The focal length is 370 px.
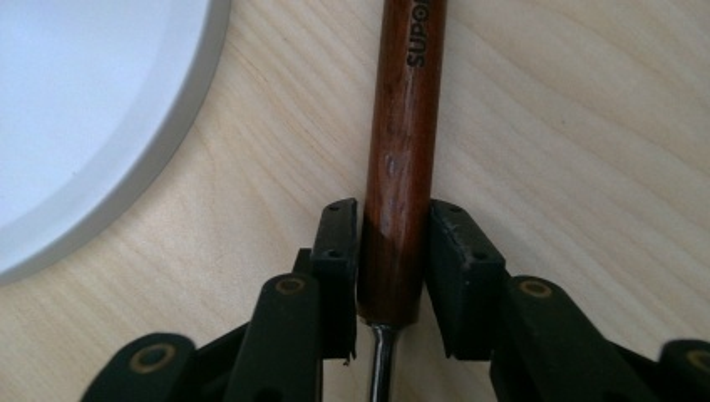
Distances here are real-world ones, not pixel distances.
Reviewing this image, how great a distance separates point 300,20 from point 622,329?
140mm

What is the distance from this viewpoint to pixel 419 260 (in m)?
0.09

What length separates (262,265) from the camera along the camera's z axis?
4.50 inches

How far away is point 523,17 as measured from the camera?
0.383 feet

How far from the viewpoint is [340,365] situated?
105 mm

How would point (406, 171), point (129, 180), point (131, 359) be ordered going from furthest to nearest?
1. point (129, 180)
2. point (406, 171)
3. point (131, 359)

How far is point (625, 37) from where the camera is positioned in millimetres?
116

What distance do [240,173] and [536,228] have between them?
95 millimetres

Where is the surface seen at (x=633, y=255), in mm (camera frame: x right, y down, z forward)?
(88, 17, 113)

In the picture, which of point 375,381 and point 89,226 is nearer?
point 375,381

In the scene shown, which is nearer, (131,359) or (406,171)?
(131,359)

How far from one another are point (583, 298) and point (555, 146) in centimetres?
4.8

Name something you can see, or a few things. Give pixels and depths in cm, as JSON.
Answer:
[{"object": "handle", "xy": [406, 126], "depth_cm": 8.2}]

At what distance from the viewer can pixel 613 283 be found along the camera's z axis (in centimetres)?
11.3

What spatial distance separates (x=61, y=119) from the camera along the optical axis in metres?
0.11

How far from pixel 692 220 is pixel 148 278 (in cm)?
17.2

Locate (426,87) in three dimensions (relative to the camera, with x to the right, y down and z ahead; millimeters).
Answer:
(16, -26, 83)

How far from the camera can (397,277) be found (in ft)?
0.27
